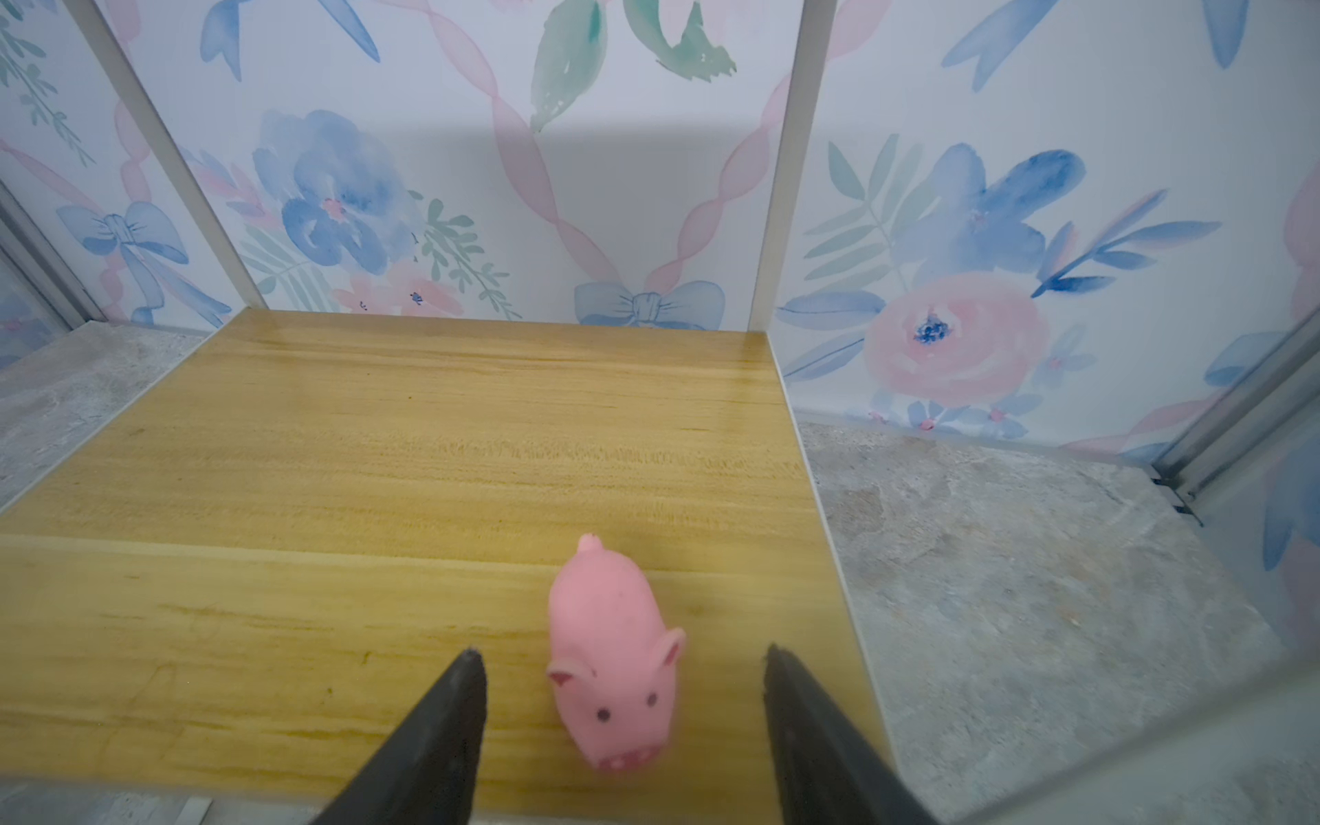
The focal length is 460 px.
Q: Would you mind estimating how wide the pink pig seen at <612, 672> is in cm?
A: 3.0 centimeters
